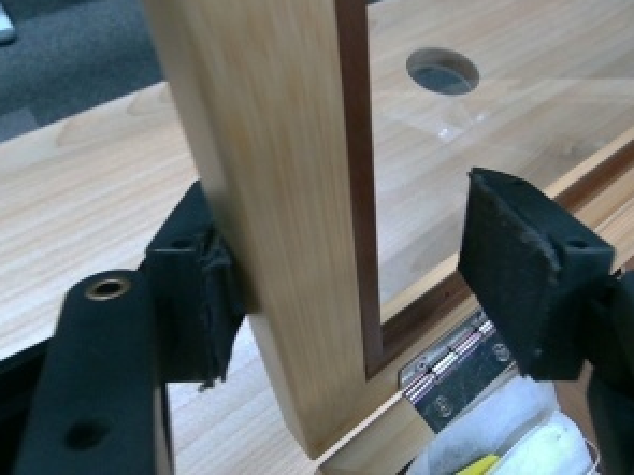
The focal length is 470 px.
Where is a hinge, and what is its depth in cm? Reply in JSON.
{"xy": [465, 362], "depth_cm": 12.5}
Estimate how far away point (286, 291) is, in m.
0.076
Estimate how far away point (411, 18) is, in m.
0.349
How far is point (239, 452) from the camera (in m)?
0.173
